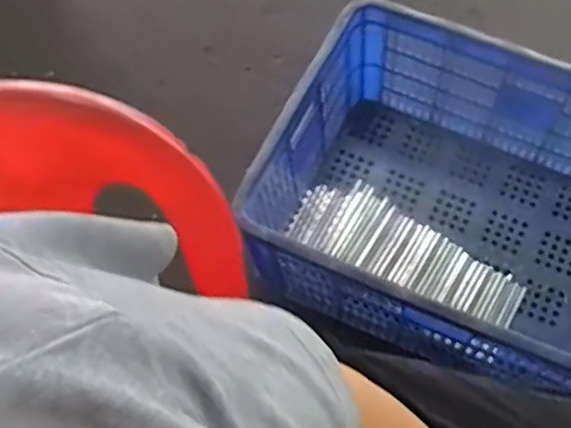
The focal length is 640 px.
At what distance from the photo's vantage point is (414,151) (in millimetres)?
1157

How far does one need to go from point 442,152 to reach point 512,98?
0.19 meters

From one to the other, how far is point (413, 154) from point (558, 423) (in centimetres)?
73.2

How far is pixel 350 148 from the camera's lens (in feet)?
3.84

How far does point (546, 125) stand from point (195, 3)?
767mm

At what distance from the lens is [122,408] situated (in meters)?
0.18

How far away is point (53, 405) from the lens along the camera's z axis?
0.16 m

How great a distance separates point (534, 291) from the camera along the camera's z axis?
3.319 feet

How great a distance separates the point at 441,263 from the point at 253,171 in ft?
1.14

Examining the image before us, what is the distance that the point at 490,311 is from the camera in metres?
0.98

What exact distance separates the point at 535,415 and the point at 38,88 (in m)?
0.42

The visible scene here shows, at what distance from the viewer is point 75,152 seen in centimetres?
43.8

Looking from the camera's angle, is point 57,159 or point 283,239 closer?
point 57,159

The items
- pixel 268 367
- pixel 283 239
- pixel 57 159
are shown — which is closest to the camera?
pixel 268 367

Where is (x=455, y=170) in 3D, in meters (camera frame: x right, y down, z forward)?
(0.304, -0.077, 1.124)

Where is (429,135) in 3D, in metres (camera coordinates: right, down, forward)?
(0.269, -0.144, 1.175)

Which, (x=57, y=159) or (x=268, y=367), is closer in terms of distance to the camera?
(x=268, y=367)

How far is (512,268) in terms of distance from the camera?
40.88 inches

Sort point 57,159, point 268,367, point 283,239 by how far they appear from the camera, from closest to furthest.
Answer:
1. point 268,367
2. point 57,159
3. point 283,239

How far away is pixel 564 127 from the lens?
3.240ft

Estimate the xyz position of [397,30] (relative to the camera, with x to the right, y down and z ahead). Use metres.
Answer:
(0.179, -0.286, 1.012)
